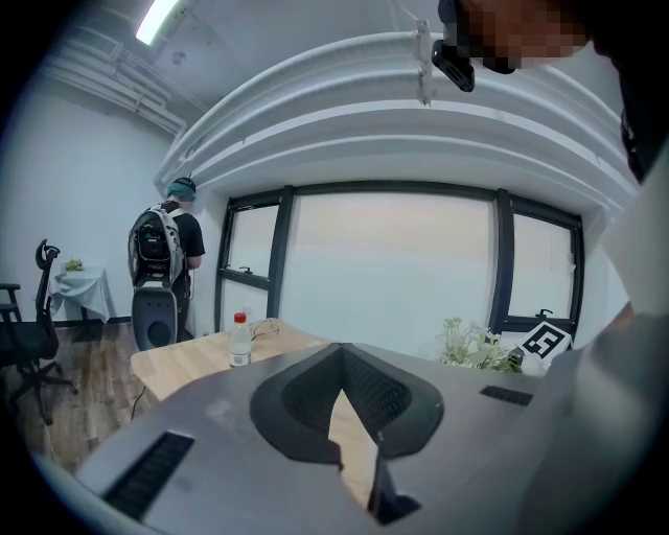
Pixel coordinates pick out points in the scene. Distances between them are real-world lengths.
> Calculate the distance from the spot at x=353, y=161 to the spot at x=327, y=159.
158 mm
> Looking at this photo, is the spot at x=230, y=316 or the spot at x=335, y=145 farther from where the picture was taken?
The spot at x=230, y=316
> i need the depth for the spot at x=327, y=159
846 mm
